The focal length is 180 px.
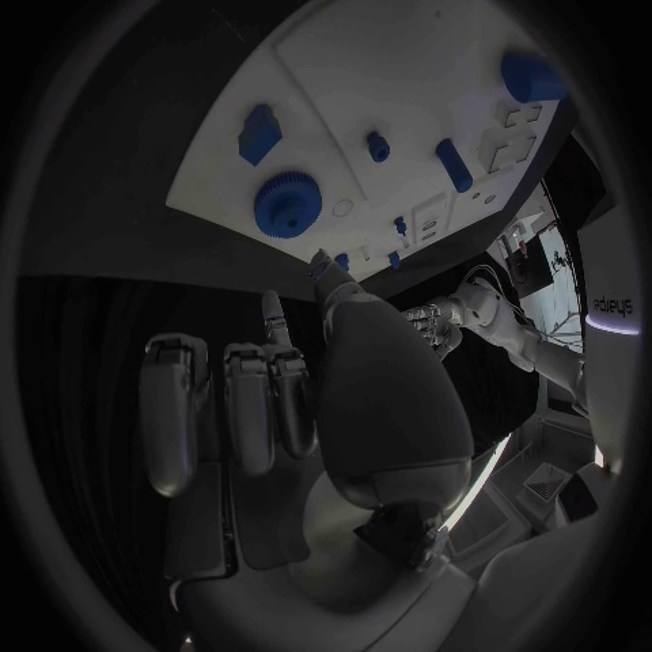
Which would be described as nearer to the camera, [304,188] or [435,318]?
[304,188]

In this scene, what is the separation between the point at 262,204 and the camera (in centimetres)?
13.0

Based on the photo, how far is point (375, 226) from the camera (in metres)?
0.229

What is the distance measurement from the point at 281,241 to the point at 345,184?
89mm

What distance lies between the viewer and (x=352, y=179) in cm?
14.9

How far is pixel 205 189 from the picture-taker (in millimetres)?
106

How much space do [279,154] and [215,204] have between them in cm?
6.0

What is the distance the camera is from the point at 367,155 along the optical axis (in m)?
0.110

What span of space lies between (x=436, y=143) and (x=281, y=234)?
15.3 cm

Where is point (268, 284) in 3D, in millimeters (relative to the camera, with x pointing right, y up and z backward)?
(-86, 55, -291)

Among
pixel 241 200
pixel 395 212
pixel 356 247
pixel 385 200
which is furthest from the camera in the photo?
pixel 356 247

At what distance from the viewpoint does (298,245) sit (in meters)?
0.222

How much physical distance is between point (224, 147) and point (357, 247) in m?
0.221

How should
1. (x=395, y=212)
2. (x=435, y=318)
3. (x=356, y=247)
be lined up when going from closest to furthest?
(x=395, y=212)
(x=356, y=247)
(x=435, y=318)

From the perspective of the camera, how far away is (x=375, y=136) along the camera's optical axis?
0.308 ft

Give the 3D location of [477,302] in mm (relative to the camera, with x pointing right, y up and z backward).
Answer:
(369, 46, -336)

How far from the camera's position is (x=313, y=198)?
143 millimetres

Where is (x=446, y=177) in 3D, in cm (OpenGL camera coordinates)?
(15.1, 14.4, -16.1)

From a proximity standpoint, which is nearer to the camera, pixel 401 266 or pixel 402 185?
pixel 402 185

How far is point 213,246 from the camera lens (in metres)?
0.169

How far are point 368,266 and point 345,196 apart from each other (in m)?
0.201

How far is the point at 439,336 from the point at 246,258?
420 mm

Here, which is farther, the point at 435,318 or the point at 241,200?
the point at 435,318
